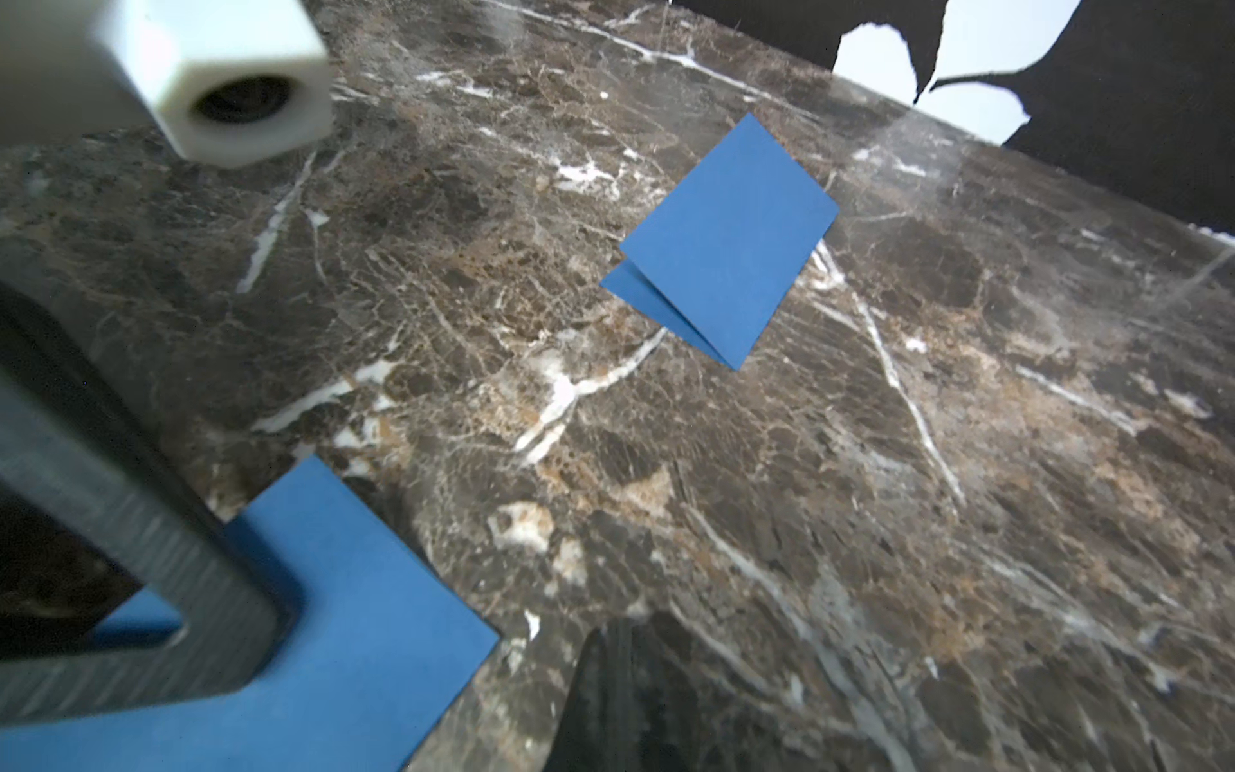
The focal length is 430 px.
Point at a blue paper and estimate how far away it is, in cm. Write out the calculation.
Position in the image: (718, 253)
Edges: (669, 195), (796, 277)
Span in the image = sqrt((796 - 669)^2 + (277 - 195)^2) = 151 px
Real span: about 6.3 cm
Depth = focal length * real span / span in the image = 430 * 6.3 / 151 = 17.9 cm
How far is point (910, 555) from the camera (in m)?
0.125
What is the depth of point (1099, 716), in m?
0.108
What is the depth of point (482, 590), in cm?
10.6
